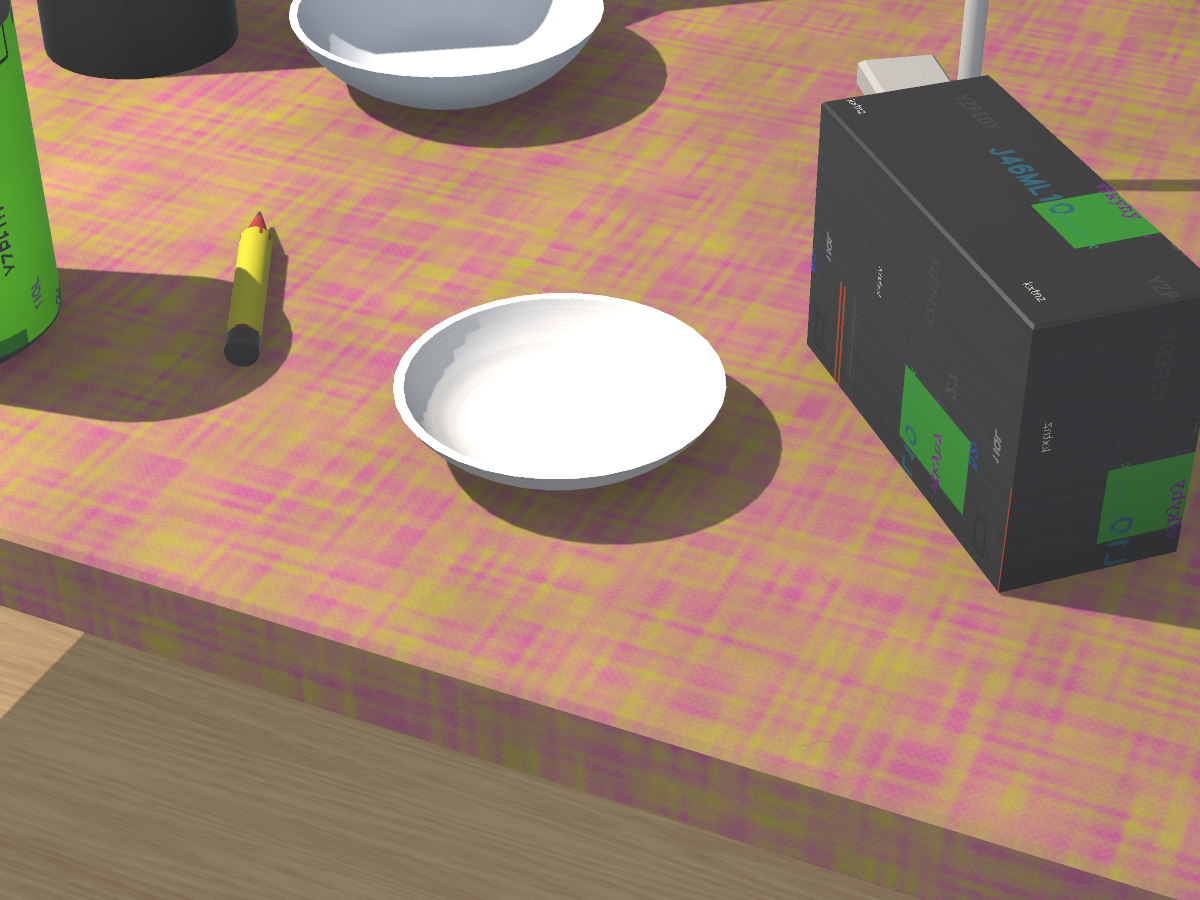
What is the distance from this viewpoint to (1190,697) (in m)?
0.553

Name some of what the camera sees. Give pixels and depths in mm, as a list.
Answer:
- box (1006, 329): 551 mm
- pen (249, 295): 691 mm

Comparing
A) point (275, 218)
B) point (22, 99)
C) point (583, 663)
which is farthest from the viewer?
point (275, 218)

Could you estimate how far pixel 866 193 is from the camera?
0.618m

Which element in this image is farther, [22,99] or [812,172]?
[812,172]

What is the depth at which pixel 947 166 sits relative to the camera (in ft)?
1.981

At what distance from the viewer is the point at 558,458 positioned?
2.070 ft

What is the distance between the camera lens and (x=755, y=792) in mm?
540

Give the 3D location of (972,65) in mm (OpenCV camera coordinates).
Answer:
(125, -129, 738)

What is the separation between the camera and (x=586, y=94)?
2.714 feet

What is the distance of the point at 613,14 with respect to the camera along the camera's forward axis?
0.885m

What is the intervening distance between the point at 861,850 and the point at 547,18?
42.1 centimetres

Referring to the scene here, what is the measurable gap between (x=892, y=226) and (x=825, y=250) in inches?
2.04

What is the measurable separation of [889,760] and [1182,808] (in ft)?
0.229

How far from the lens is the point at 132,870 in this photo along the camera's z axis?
1.467 m

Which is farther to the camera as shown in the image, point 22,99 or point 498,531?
point 22,99

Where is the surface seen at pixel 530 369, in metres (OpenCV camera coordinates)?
(-0.021, -0.024, 0.667)

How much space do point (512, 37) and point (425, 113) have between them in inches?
2.46
